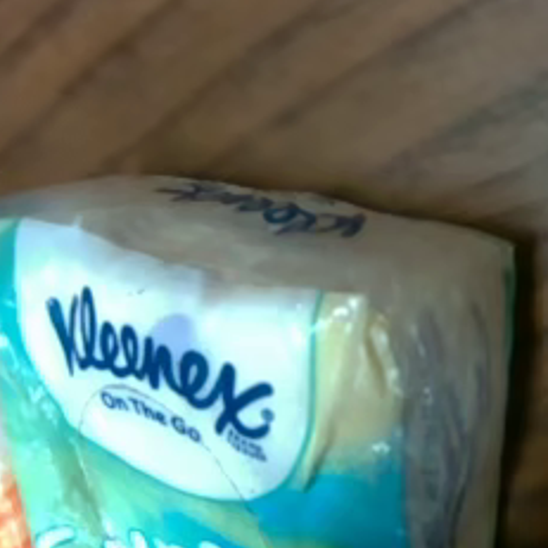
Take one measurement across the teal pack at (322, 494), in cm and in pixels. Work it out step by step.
Real span ≈ 5.4 cm
Opposite edges: (16, 470), (493, 508)
Apparent span = √((493 − 16)² + (508 − 470)²) = 479 px
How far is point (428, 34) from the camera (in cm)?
7.5
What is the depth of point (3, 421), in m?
0.087
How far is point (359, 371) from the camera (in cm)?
6.5
